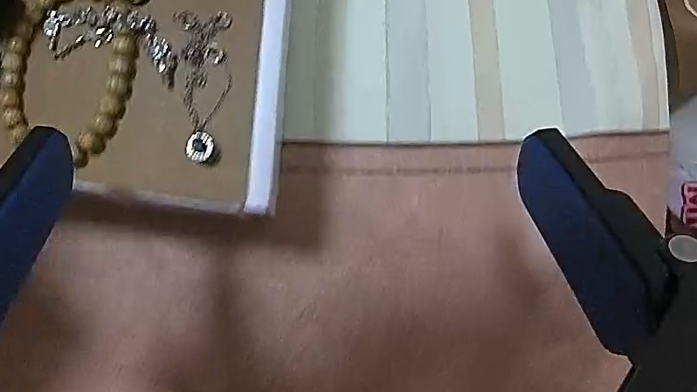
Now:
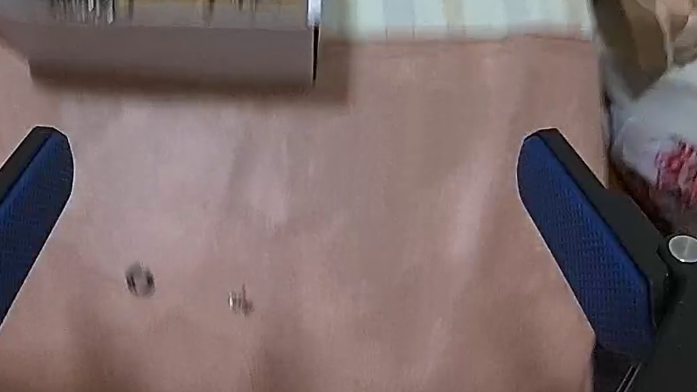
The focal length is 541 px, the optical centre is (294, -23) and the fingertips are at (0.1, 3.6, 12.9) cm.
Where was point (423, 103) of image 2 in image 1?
[432, 253]
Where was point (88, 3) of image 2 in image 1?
out of view
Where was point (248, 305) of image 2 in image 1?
out of view
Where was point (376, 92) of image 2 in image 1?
[364, 233]
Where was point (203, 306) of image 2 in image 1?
out of view
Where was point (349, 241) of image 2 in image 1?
out of view
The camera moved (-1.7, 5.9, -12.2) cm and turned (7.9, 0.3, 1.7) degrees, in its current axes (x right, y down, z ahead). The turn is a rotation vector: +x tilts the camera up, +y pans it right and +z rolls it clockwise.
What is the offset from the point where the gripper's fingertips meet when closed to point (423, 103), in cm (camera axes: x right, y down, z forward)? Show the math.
Same point in image 1: (432, 253)
Lens distortion: too large to triangulate
Estimated depth ≈ 29.2 cm
Right of the camera ≈ 7.2 cm
Down from the camera ≈ 7.1 cm
From the fingertips = (right, down, depth) - fingertips = (7.2, 7.1, 29.2) - (0.1, 3.6, 12.9) = (7.1, 3.5, 16.3) cm
If I closed now, would that point be between the fingertips? no
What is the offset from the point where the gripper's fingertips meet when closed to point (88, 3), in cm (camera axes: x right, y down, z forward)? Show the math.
Same point in image 1: out of view, so can't triangulate
Estimated depth ≈ 32.9 cm
Right of the camera ≈ -13.2 cm
Down from the camera ≈ 1.7 cm
From the fingertips = (right, down, depth) - fingertips = (-13.2, 1.7, 32.9) - (0.1, 3.6, 12.9) = (-13.3, -1.9, 20.0) cm
If I closed now, would that point be between the fingertips? no
